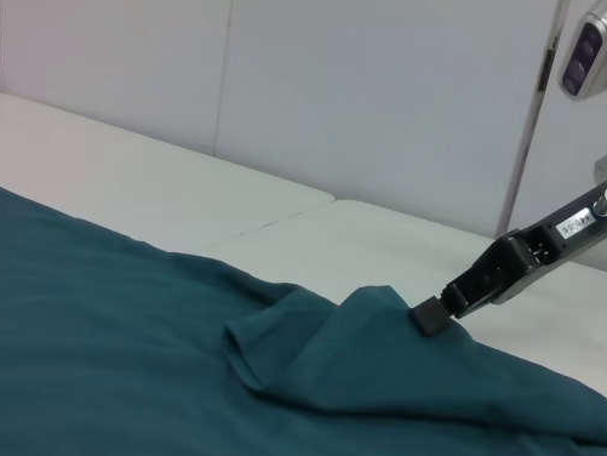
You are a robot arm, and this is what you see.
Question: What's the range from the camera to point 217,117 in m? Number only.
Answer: 0.952

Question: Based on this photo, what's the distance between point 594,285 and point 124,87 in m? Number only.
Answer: 0.646

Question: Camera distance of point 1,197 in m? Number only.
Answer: 0.656

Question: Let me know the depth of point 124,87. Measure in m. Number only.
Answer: 1.007

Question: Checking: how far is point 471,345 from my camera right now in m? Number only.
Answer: 0.482

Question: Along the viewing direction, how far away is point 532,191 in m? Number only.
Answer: 0.789

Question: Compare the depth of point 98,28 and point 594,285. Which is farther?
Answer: point 98,28

